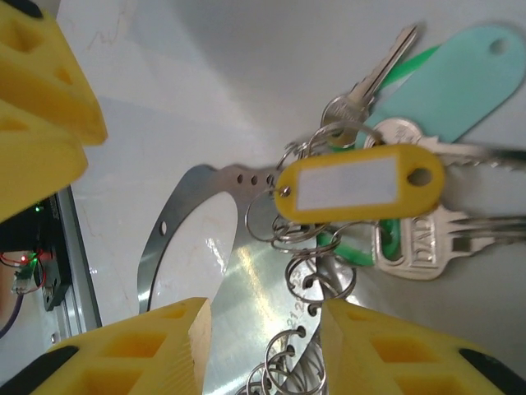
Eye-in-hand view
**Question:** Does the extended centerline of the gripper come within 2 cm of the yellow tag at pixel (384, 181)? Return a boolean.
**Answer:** false

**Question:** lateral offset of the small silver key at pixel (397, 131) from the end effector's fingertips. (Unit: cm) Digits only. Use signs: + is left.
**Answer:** -4.0

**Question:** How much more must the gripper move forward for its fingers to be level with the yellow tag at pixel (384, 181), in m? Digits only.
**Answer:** 0.012

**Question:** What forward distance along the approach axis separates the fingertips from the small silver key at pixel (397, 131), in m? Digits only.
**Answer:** 0.029

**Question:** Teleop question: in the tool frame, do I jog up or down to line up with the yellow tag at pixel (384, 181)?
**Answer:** up

